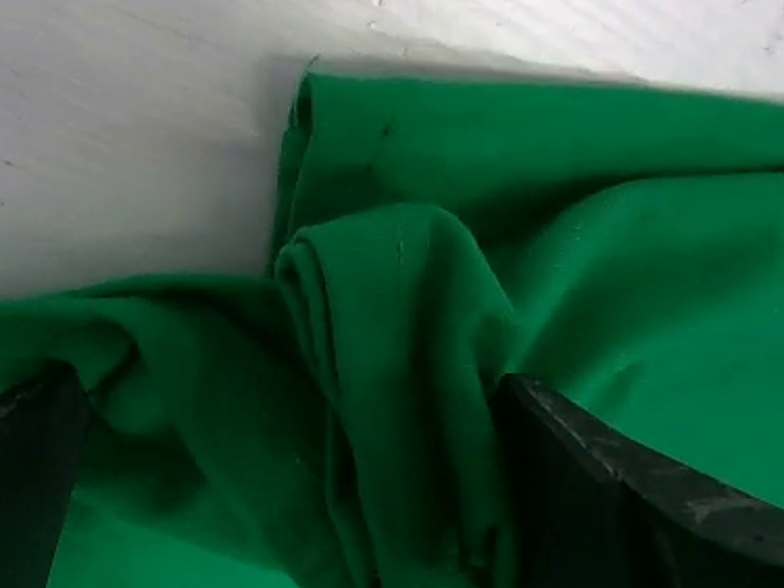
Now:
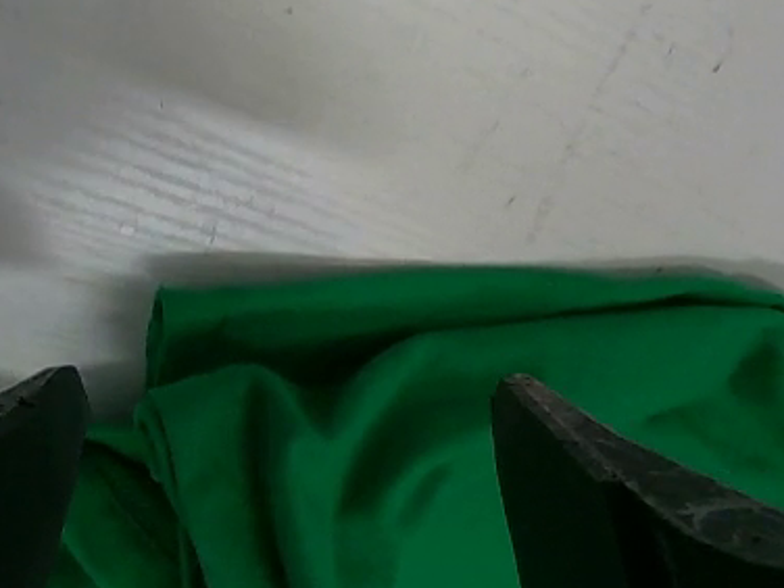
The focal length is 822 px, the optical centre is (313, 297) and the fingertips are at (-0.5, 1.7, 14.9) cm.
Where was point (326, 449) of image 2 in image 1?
[510, 325]
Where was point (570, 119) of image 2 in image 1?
out of view
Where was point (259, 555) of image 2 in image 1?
[425, 456]
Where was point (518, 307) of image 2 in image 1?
[744, 150]
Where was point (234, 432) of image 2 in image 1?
[407, 292]
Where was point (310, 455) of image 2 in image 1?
[491, 331]
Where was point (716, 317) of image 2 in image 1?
out of view
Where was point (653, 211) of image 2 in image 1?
out of view
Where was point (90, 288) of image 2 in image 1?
[221, 51]
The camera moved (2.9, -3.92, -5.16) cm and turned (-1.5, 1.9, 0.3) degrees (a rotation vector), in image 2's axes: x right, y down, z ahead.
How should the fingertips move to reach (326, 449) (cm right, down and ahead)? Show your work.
Match in image 1: (510, 325)
Lens distortion: small
Corrected for the turn = (510, 325) rotated by (1.5, -1.9, -0.3) degrees = (481, 302)
Shift in x = 481 − 326 = 155 px
Pixels from centre = 481 − 313 = 168 px
Depth = (focal length × move right − pixels from centre × move ahead) / shift = (822 × 2.9 − 168 × (-5.16)) / 155 = (2383.8 − (-866.88)) / 155 = 3250.68 / 155 = 21.0 cm
Right of the camera = (x − centre x) × depth / focal length = (326 − 313) × 21.0 / 822 = 0.3 cm
Down from the camera = (y − centre y) × depth / focal length = (449 − 297) × 21.0 / 822 = 3.9 cm
Offset = (right, down, depth) − fingertips = (0.3, 3.9, 21.0) − (-0.5, 1.7, 14.9) = (0.8, 2.2, 6.1) cm
Between the fingers? no
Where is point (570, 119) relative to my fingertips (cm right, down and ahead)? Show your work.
Match in image 1: out of view, so can't triangulate
Depth ≈ 20.1 cm
Right of the camera = (x − centre x) × depth / focal length = (570 − 313) × 20.1 / 822 = 6.3 cm
Down from the camera = (y − centre y) × depth / focal length = (119 − 297) × 20.1 / 822 = -4.4 cm
Offset = (right, down, depth) − fingertips = (6.3, -4.4, 20.1) − (-0.5, 1.7, 14.9) = (6.8, -6.1, 5.2) cm
Between the fingers? no
